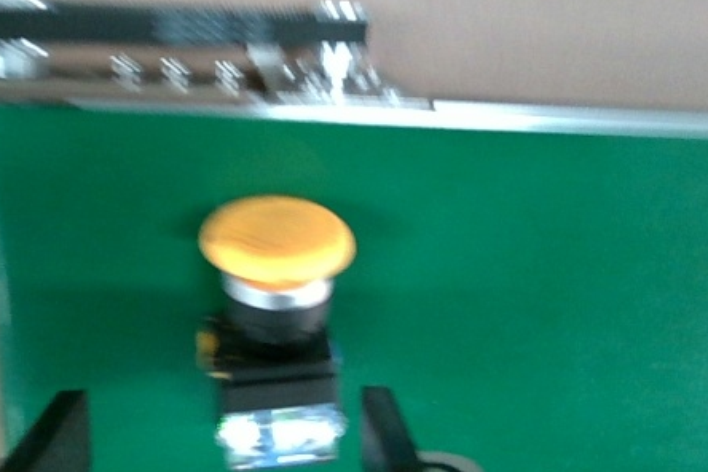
Seen from the wrist camera, the yellow-cap button is offset from the fingertips by 1.4cm right.
In the end effector frame, the vertical misalignment between the approach axis and the yellow-cap button is 4.4cm up.
Measured along the approach axis, the fingertips are short of the yellow-cap button by 1.4cm.
